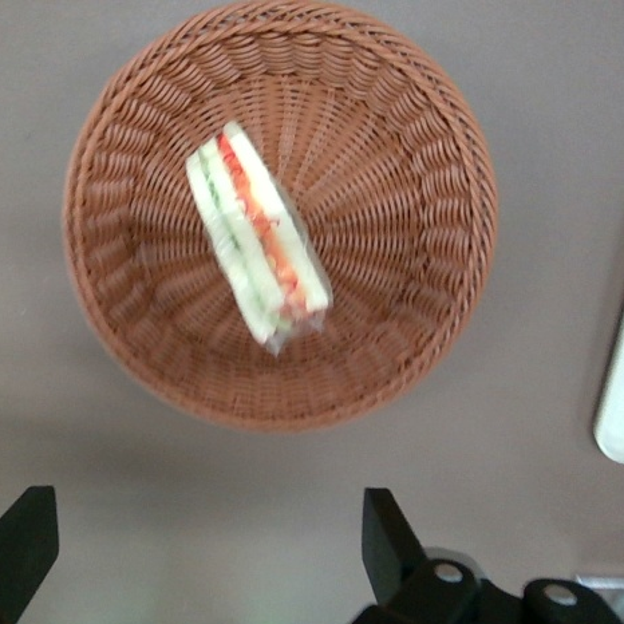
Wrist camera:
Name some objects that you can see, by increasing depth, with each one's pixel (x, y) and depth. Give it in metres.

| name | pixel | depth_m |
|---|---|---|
| wrapped sandwich | [280, 288] | 0.293 |
| brown wicker basket | [386, 165] | 0.369 |

